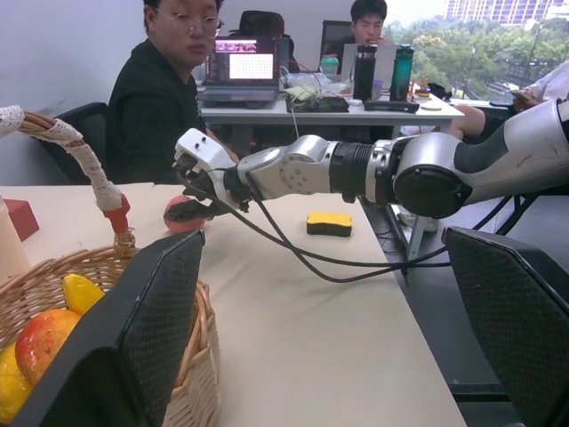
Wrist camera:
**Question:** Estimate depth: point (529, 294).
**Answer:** About 2.7 inches

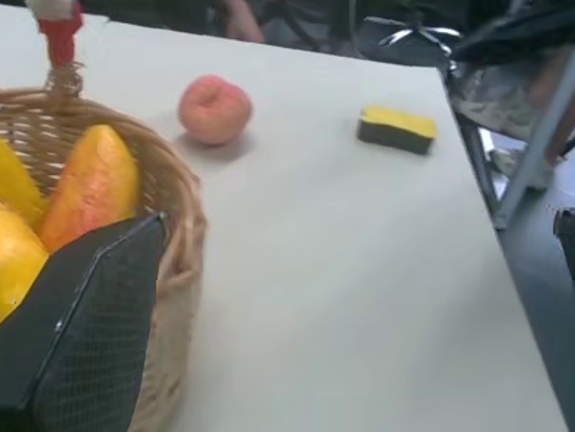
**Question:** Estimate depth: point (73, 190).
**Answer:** About 11.8 inches

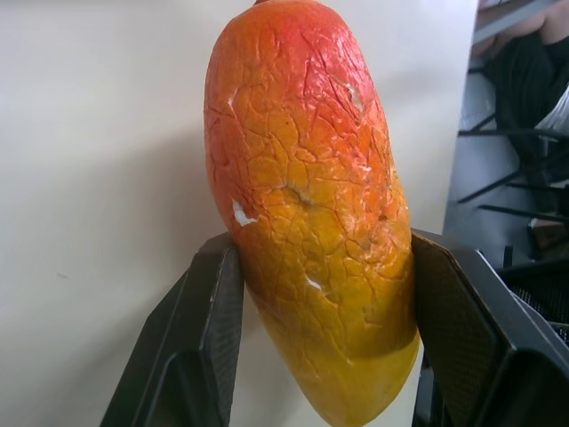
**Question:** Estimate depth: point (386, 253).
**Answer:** About 2.9 inches

